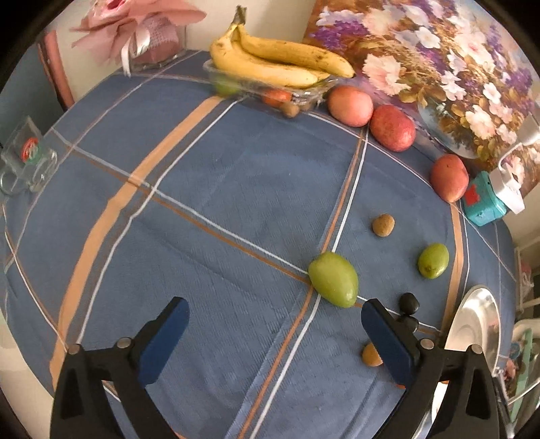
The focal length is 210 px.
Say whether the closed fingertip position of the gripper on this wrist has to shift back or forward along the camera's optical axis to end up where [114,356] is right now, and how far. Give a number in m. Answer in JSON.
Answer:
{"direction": "back", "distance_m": 0.080}

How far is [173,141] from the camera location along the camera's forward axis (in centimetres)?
21.4

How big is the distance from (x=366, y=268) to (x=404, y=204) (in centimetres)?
11.3

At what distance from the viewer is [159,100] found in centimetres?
24.2

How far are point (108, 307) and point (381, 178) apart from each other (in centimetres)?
34.5

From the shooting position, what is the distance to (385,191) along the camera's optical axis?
0.760 feet

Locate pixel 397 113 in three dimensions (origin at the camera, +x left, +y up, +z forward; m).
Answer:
(-0.184, 0.184, 0.226)

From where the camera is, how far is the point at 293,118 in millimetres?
253

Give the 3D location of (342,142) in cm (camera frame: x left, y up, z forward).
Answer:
(-9.4, 12.8, 24.9)

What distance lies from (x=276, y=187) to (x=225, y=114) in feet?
0.448

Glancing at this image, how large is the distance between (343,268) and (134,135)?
300 millimetres

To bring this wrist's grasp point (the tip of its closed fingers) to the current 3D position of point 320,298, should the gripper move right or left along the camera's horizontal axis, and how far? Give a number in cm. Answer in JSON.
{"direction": "right", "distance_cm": 4.3}

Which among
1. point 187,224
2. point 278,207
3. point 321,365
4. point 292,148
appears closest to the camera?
point 321,365

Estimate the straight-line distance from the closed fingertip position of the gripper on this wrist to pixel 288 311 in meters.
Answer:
0.050

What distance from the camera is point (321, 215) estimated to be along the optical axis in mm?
207

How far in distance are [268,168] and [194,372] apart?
21.4 cm

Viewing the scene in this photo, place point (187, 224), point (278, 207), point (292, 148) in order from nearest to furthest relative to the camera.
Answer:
point (187, 224)
point (278, 207)
point (292, 148)

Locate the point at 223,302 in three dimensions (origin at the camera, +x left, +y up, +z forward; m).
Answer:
(0.042, -0.055, 0.165)

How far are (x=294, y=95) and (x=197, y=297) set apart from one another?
0.806 feet

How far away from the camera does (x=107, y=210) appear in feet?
0.566

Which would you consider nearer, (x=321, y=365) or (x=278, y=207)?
(x=321, y=365)

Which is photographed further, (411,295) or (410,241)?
(410,241)

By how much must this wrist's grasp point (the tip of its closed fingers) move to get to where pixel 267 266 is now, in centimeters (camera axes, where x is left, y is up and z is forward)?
(0.5, 0.9, 5.1)

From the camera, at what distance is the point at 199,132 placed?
0.733ft

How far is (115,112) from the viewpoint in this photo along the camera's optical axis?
0.225 m

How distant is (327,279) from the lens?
0.517 ft
